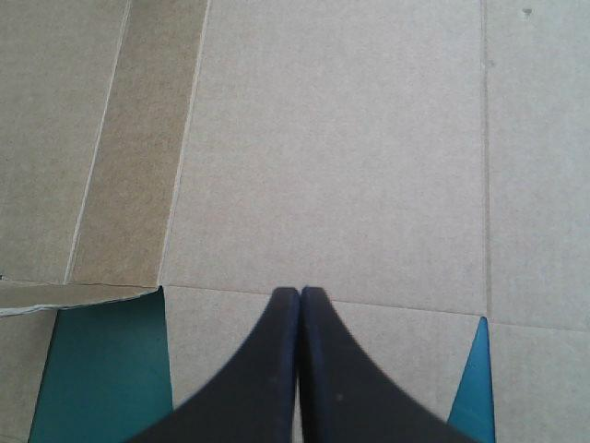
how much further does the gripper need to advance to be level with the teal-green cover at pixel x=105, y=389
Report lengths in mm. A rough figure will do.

124 millimeters

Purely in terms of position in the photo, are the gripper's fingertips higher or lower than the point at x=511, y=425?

higher

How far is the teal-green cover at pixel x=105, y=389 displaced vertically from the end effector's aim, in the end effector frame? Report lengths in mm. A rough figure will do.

down by 140 millimeters

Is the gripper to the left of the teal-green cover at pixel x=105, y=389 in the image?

no

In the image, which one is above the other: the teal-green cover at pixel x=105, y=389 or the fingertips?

the fingertips

